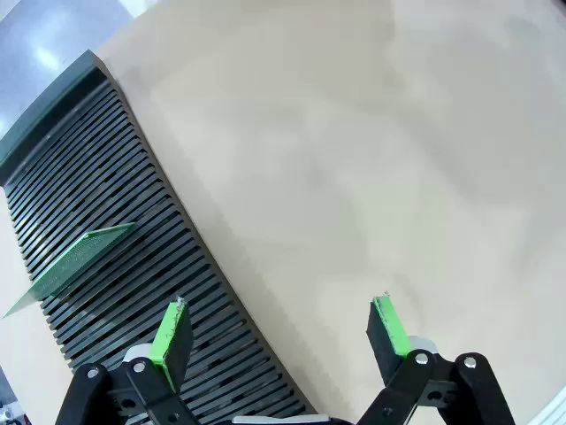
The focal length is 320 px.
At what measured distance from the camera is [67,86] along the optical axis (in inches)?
9.41

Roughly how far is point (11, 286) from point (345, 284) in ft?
1.19

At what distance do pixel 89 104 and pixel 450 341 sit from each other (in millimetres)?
388

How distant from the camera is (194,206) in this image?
10.13 inches

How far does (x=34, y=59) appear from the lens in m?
1.06

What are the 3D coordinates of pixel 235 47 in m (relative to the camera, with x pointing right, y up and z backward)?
(-0.045, 0.162, -0.275)

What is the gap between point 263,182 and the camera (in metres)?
0.25

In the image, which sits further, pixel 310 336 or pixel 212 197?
pixel 212 197

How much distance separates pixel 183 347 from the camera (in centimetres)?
11.5

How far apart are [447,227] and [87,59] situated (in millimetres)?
356

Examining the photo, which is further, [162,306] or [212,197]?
[212,197]

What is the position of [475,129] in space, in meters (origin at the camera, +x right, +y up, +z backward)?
(0.172, 0.078, -0.242)

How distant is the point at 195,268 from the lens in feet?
0.76

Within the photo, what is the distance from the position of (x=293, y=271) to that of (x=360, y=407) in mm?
128

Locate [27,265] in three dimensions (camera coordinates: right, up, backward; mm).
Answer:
(-258, -48, -249)

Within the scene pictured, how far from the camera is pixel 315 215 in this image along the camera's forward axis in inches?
9.72

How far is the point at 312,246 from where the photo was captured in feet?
0.80

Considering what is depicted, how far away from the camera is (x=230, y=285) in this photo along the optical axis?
243 millimetres

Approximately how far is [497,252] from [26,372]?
0.50 metres

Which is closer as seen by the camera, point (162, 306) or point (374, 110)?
point (162, 306)

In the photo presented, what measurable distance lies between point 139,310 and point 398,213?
0.22m
